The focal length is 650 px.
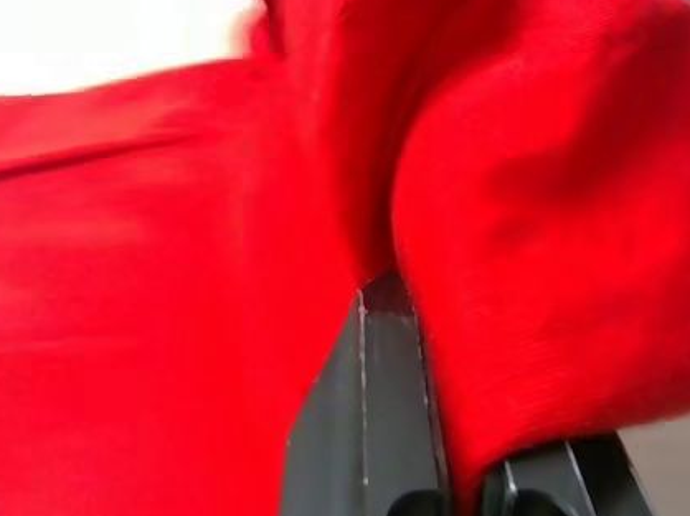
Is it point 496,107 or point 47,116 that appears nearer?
point 496,107

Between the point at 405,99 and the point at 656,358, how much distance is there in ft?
0.144

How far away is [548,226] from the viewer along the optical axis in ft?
0.227

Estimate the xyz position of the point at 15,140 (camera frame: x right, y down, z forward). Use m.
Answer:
(-0.133, -0.047, 0.259)

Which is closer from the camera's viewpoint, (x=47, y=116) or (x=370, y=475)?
(x=370, y=475)

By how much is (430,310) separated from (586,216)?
0.020 metres

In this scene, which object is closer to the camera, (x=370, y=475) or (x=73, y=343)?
(x=370, y=475)

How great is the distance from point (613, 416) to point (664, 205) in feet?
0.079

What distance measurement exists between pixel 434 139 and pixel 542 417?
36 mm

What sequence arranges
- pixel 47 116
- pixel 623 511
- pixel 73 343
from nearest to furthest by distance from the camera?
pixel 623 511 < pixel 73 343 < pixel 47 116

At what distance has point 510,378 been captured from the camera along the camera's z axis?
63mm

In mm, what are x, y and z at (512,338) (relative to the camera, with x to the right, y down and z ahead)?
(17, 8, 64)

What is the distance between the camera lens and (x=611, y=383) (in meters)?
0.063

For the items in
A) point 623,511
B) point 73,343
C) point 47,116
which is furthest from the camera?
point 47,116

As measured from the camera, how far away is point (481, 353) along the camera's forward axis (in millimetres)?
65

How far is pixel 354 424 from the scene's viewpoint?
6.4 centimetres

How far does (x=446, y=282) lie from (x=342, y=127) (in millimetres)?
30

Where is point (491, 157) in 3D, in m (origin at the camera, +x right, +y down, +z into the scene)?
(0.017, -0.011, 0.073)

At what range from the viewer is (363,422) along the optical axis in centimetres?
6.3

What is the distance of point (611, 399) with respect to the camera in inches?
2.47

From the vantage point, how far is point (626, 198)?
0.231ft

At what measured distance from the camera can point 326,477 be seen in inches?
2.44
